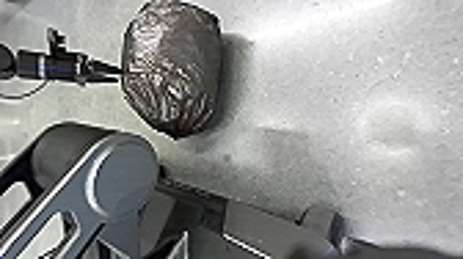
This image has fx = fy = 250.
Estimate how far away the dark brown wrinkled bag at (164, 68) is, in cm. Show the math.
Actual size ≈ 24.3 cm
Edges: (122, 68), (219, 68)
Size in pixels = 219 - 122 = 97 px
Depth = focal length · actual size / size in pixels = 250 · 24.3 / 97 = 62.6 cm
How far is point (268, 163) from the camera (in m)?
0.655
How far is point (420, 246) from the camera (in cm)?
46.8
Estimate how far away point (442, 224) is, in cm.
46.6
